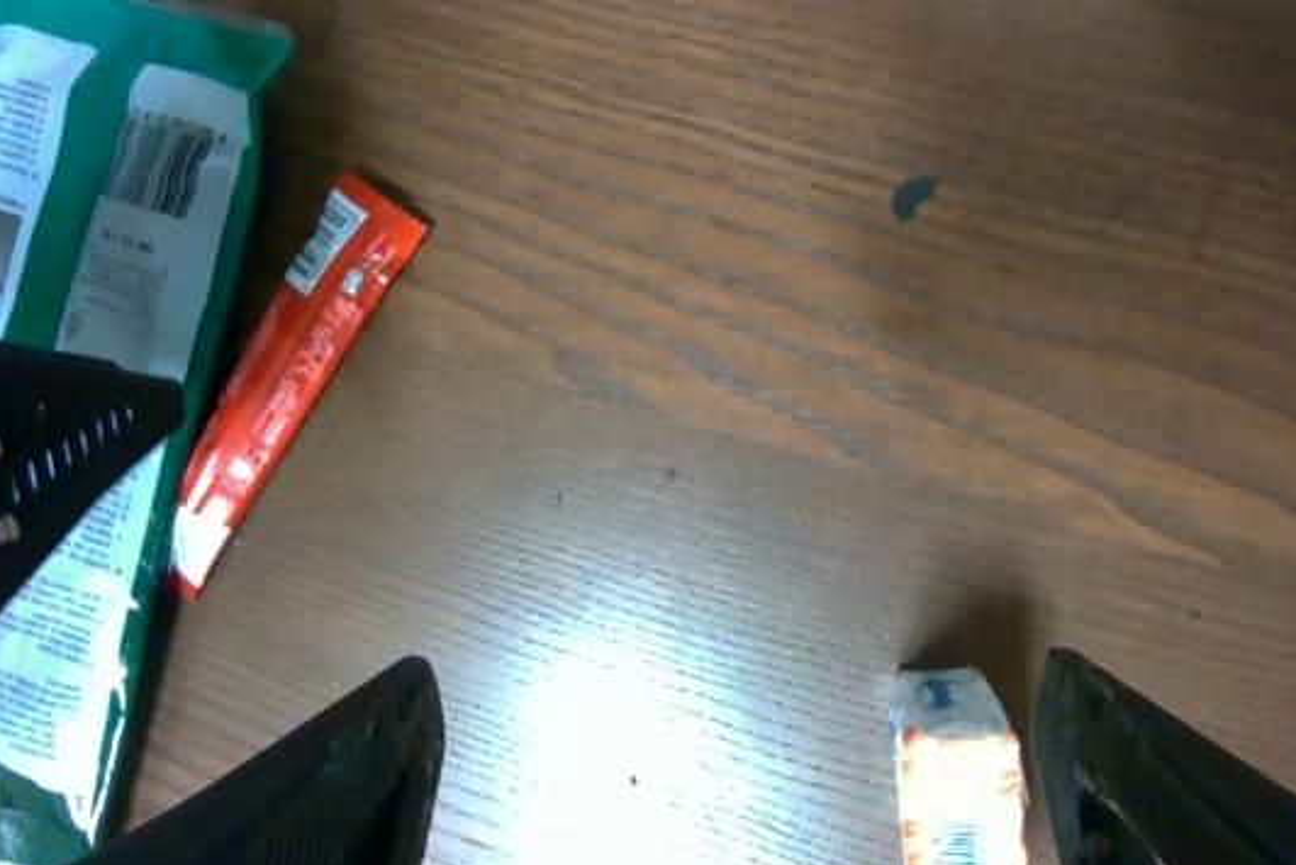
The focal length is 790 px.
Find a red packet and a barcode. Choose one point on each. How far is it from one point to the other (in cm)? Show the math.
Red packet: pixel (339, 276), depth ≈ 25.5 cm
Barcode: pixel (162, 144), depth ≈ 25.4 cm
Offset across the image ≈ 7.2 cm
Depth offset = 25.5 − 25.4 = 0.1 cm
Total distance = √(offset across the image² + depth offset²) = √(7.2² + 0.1²) = 7.2 cm
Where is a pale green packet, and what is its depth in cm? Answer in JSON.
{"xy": [108, 86], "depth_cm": 26.0}
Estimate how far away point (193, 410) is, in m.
0.26
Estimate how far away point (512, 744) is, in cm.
25.9
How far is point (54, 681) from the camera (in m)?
0.27
